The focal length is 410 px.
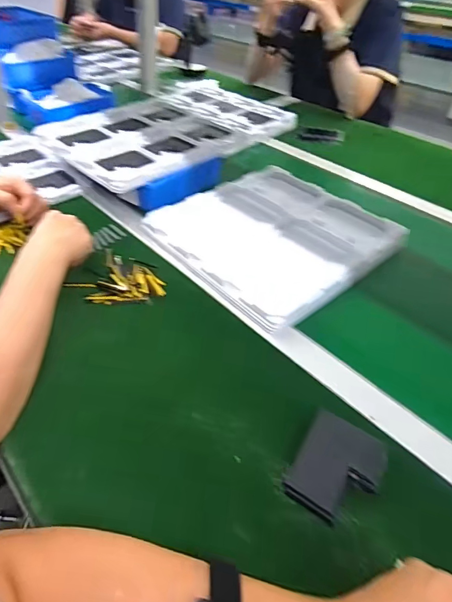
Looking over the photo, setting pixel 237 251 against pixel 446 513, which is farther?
pixel 237 251

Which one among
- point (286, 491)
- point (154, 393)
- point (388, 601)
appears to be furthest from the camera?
point (154, 393)

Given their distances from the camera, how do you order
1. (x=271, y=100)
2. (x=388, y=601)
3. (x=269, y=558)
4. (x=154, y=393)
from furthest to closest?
(x=271, y=100)
(x=154, y=393)
(x=269, y=558)
(x=388, y=601)

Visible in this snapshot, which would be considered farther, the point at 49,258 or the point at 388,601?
the point at 49,258

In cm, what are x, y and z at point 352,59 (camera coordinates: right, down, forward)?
(30.5, -59.8, 99.3)

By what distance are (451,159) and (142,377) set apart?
82.8 cm

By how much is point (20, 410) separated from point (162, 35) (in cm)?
150.7

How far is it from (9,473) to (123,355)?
15.7 centimetres

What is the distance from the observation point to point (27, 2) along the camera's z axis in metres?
1.541

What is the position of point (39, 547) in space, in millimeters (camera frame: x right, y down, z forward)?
(-125, 160, 274)

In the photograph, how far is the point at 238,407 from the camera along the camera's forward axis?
438 mm

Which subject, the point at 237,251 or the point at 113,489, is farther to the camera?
the point at 237,251

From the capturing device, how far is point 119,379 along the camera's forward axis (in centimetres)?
44.2

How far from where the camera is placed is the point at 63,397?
1.346ft

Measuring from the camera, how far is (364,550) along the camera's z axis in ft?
1.199

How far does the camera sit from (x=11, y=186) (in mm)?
566

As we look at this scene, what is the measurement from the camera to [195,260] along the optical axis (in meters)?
0.573

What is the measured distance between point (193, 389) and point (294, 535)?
15.6cm

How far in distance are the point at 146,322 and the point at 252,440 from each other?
0.186 metres

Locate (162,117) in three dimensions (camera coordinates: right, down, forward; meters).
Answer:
(-0.133, -0.377, 0.791)

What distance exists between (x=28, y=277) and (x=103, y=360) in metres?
0.123

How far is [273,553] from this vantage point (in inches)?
13.87

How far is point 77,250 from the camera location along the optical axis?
491mm
